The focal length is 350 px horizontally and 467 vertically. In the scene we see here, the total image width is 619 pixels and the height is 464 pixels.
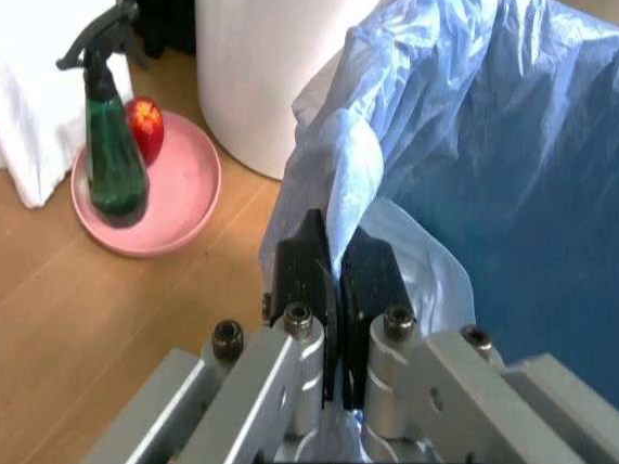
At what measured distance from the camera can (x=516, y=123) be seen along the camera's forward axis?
0.618 ft

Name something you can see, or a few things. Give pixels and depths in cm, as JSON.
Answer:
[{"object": "bin", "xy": [518, 164], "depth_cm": 20.3}, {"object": "pink dish", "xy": [182, 201], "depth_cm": 54.4}]

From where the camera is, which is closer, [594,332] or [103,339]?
[594,332]

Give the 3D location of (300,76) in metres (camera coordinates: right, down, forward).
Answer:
(-0.012, -0.161, 0.482)

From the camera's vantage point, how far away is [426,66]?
15.2 centimetres

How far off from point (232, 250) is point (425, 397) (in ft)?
1.590

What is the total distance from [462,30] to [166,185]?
0.496 metres

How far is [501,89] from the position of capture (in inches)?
6.99

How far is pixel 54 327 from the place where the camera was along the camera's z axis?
0.423 meters

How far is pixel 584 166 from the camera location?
7.66 inches

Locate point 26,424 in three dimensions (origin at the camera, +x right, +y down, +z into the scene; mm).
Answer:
(-312, 159, 374)

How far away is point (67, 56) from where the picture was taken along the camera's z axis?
348 millimetres

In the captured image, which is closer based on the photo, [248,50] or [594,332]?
[594,332]

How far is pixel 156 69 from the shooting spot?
66.1cm

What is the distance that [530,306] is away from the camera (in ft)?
0.796

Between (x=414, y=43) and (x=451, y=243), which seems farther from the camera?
(x=451, y=243)

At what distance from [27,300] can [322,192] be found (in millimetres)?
476

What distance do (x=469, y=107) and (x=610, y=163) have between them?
7.6 cm
